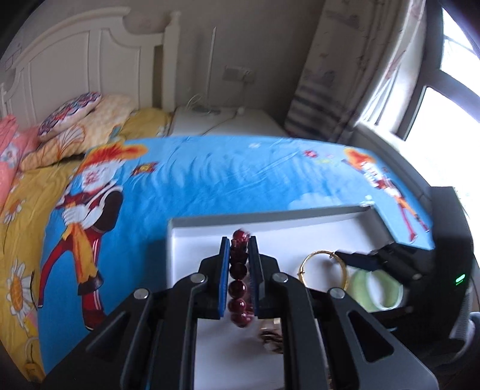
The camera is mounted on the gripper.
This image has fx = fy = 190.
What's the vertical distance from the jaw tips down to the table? The tips are 6 cm up.
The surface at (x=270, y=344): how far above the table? Its height is 2 cm.
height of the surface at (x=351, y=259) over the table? It's 3 cm up.
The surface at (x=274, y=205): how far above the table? It's 0 cm up.
